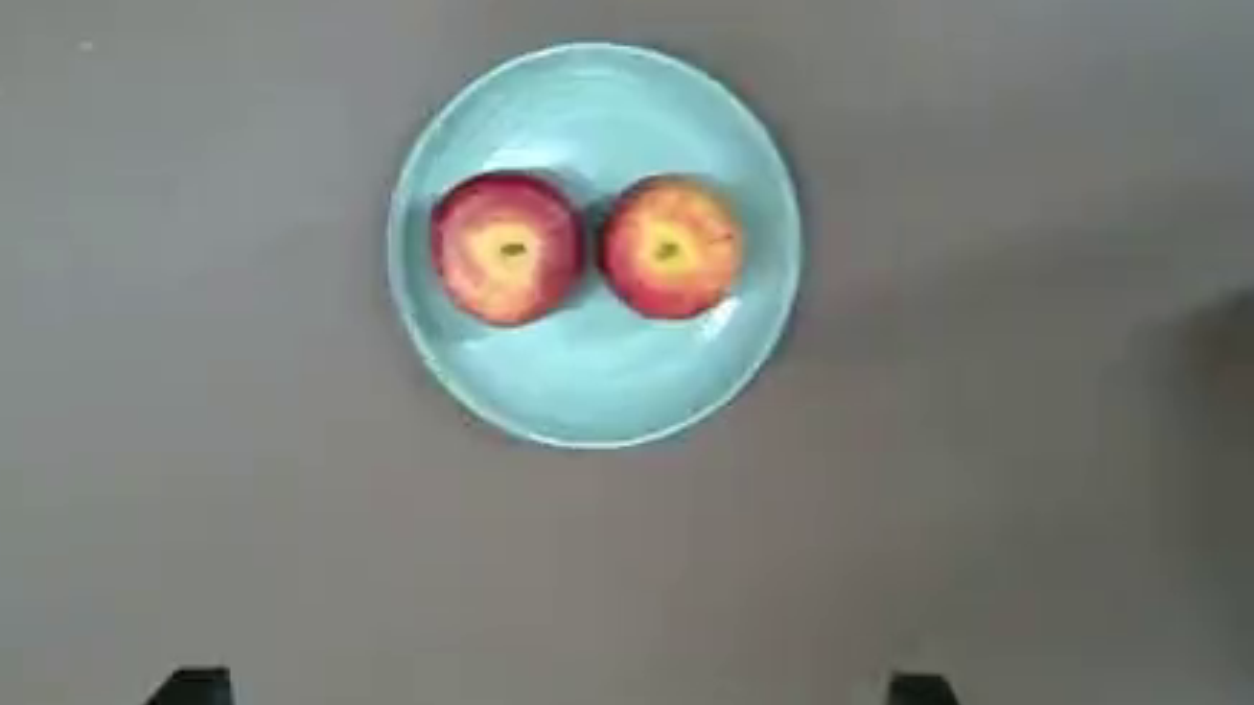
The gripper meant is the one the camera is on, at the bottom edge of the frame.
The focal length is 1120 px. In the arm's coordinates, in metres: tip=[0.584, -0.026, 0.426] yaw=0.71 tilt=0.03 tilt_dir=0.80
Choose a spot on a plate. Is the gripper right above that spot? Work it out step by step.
Plate: pixel (599, 384)
Going straight down, the gripper lands at: (600, 328)
Gap right in the image ≈ -0.001 m
Gap up in the image ≈ -0.028 m
Image right, in the arm's axes = (cos(yaw), sin(yaw)) = (cos(0.71), sin(0.71)) = (0.758, 0.652)
Image up, in the arm's axes = (-sin(yaw), cos(yaw)) = (-0.652, 0.758)
Move = gap right × image right + gap up × image up = -0.001 × (0.758, 0.652) + (-0.028) × (-0.652, 0.758) = (0.017, -0.022) m
Target = tip + move = (0.584, -0.026) + (0.017, -0.022) = (0.601, -0.048) m
Distance to move = √(0.017² + (-0.022)²) = 0.028 m
Lined up (within 0.02 m)? 0.028 ≥ 0.02, so no
